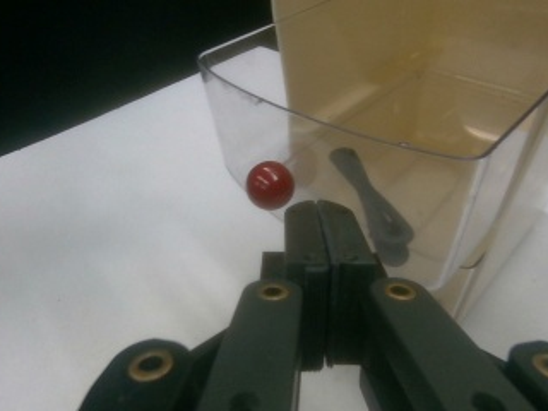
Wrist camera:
distance from the red knob at (271, 185) to the surface at (103, 166)?
Answer: 32.4 centimetres.
How far away from the viewer does the red knob at (271, 185) sit?
Answer: 12.5 centimetres.
Need depth of the surface at (348, 208) from the camera.
Answer: 10.4 centimetres.
What's the range from the camera to the surface at (161, 213)?
Answer: 33.3 centimetres.
